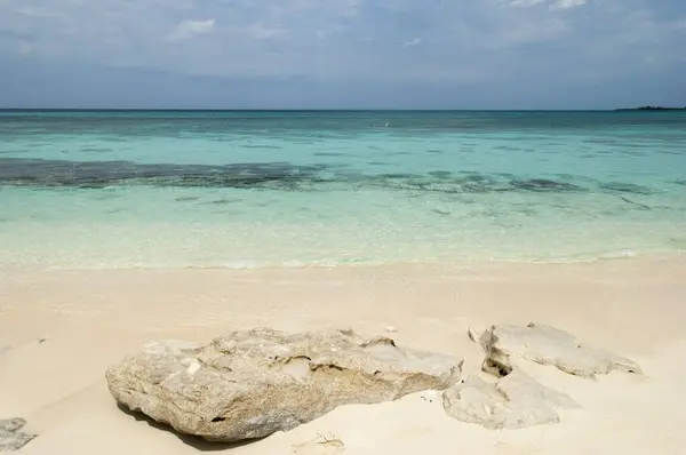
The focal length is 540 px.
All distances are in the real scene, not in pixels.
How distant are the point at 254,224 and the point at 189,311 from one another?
140 inches

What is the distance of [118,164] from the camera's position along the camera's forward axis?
1617 cm

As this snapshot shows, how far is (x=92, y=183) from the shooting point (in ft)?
39.9

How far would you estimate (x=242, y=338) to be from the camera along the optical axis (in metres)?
3.34

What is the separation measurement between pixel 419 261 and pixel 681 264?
3.21 meters

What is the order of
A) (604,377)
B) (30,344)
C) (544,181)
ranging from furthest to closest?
(544,181) → (30,344) → (604,377)

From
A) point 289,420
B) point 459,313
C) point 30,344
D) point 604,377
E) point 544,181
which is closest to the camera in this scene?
point 289,420

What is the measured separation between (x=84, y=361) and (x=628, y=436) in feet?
11.9

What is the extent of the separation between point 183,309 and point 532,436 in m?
3.33

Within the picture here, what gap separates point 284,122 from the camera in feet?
192

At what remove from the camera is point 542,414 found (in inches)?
120

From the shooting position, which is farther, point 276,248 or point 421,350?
point 276,248

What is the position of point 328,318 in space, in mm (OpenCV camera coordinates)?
(-129, 820, 4902)

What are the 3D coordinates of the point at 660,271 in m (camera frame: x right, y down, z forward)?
(3.72, 0.52, 6.37)

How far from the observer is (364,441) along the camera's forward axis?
2.92 meters

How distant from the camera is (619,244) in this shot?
7.62 metres

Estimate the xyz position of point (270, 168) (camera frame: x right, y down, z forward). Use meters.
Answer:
(-2.11, -1.71, 15.77)

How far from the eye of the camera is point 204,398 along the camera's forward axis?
283 centimetres

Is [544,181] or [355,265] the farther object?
[544,181]

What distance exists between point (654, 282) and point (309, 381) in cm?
459

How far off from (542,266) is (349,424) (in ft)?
13.9

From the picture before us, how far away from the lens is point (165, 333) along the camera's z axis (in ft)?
15.0

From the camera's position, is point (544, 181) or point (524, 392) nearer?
point (524, 392)
